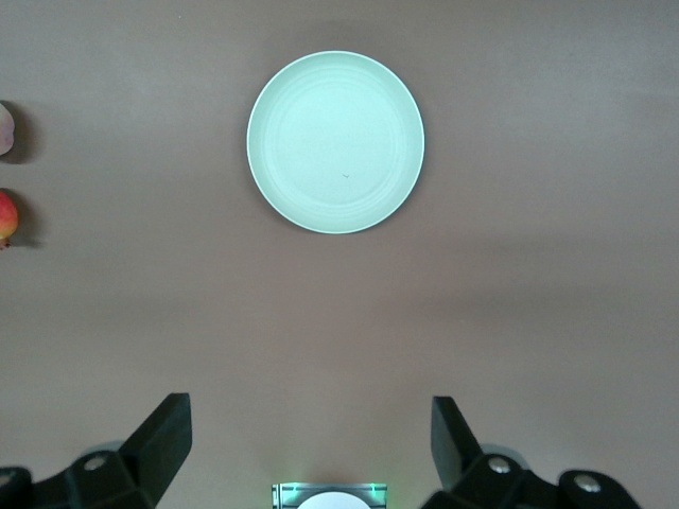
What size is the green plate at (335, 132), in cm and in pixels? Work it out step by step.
Actual size ≈ 23.0 cm
Opposite edges: (335, 51), (335, 232)
Size in pixels = 232 - 51 = 181 px
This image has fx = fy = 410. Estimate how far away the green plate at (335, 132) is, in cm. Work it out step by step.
Distance = focal length · actual size / size in pixels = 410 · 23.0 / 181 = 52.1 cm
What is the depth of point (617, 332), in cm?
62.6
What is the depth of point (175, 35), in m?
0.51
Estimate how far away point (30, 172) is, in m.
0.55
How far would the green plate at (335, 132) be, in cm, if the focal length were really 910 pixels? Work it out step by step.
Distance = focal length · actual size / size in pixels = 910 · 23.0 / 181 = 115.6 cm
